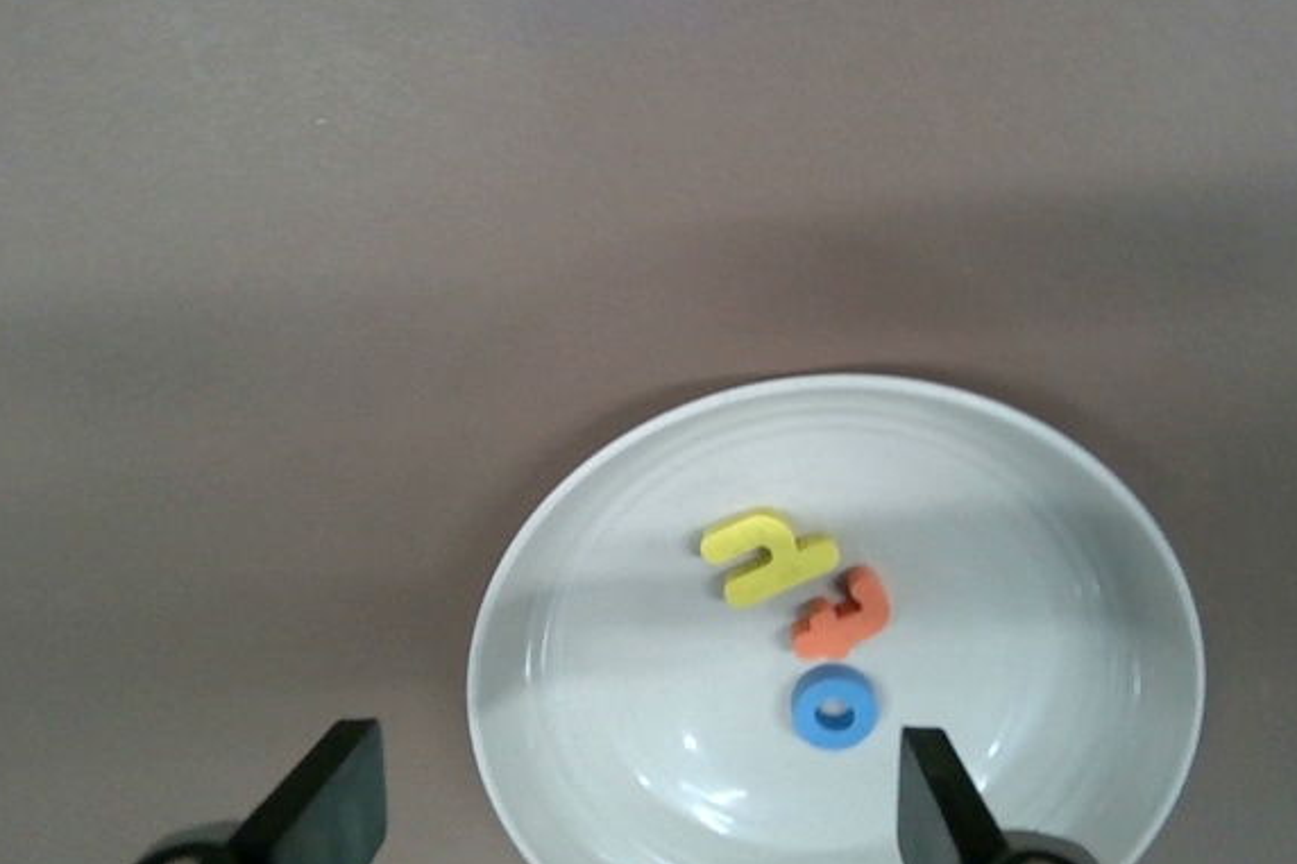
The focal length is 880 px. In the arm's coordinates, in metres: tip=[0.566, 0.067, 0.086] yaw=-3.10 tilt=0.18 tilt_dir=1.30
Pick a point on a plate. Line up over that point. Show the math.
Plate: pixel (651, 778)
Spot straight below the gripper: (681, 553)
Offset right in the image ≈ -0.011 m
Offset up in the image ≈ -0.077 m
Image right, in the arm's axes = (cos(yaw), sin(yaw)) = (cos(-3.10), sin(-3.10)) = (-0.999, -0.042)
Image up, in the arm's axes = (-sin(yaw), cos(yaw)) = (0.042, -0.999)
Move = offset right × image right + offset up × image up = -0.011 × (-0.999, -0.042) + (-0.077) × (0.042, -0.999) = (0.008, 0.077) m
New position = tip + move = (0.566, 0.067) + (0.008, 0.077) = (0.574, 0.144) m
Distance to move = √(0.008² + 0.077²) = 0.077 m
Lined up before moving (within 0.02 m)? 0.077 ≥ 0.02, so no
